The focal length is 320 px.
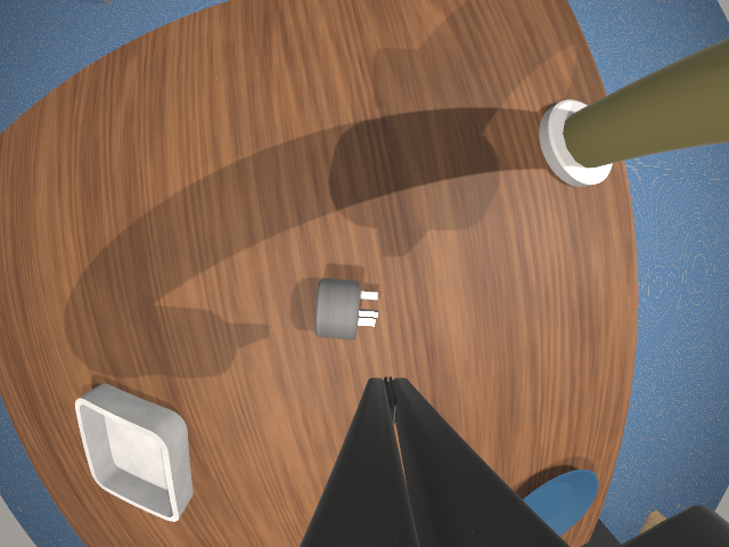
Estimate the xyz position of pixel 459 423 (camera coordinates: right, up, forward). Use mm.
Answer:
(96, -151, 290)

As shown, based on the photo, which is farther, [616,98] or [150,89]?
[150,89]

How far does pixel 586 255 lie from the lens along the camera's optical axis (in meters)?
0.278

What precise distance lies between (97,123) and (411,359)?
1.396 feet

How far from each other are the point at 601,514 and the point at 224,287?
2.606 meters

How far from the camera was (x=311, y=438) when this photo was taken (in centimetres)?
28.6

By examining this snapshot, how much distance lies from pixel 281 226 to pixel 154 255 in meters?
0.134

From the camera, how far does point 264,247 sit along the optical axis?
0.877ft

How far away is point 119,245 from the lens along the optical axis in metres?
0.261

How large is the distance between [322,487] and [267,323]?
7.59 inches

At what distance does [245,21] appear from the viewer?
9.57 inches

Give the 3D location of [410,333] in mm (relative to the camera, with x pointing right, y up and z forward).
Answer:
(41, -53, 279)

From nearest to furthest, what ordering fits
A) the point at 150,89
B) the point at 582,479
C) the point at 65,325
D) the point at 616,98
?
the point at 616,98 < the point at 150,89 < the point at 65,325 < the point at 582,479

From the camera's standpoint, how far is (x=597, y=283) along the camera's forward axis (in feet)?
0.923

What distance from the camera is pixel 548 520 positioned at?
1.018 feet

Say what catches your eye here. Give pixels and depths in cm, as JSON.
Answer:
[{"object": "tray", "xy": [136, 452], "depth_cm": 28.1}, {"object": "plug", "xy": [342, 309], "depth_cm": 23.0}, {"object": "plate", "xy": [564, 499], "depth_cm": 30.7}]

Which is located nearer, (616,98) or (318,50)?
(616,98)

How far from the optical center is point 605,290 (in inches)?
11.12
